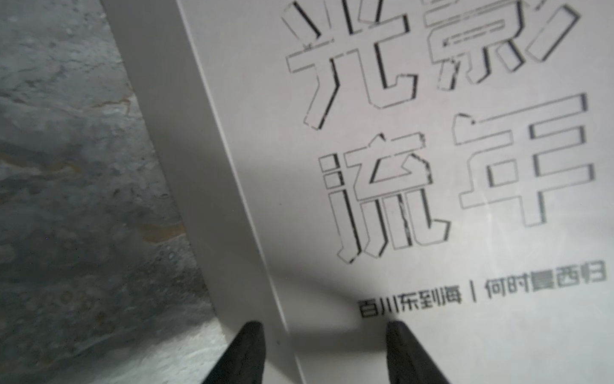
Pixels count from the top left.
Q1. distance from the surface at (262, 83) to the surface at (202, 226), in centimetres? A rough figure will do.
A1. 6 centimetres

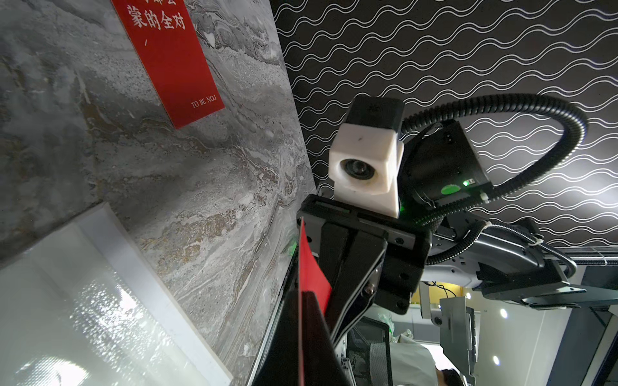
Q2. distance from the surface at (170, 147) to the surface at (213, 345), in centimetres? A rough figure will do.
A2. 21 centimetres

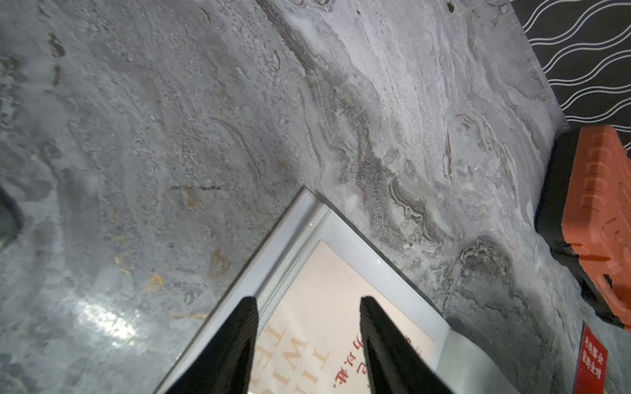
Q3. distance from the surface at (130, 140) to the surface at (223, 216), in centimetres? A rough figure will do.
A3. 6 centimetres

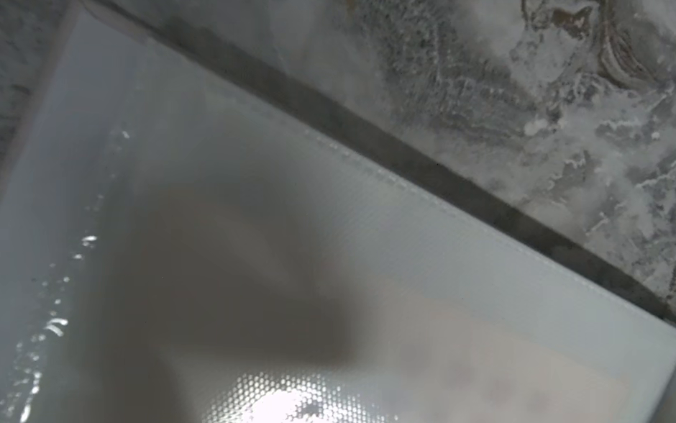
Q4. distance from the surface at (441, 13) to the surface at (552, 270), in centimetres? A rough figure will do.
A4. 7 centimetres

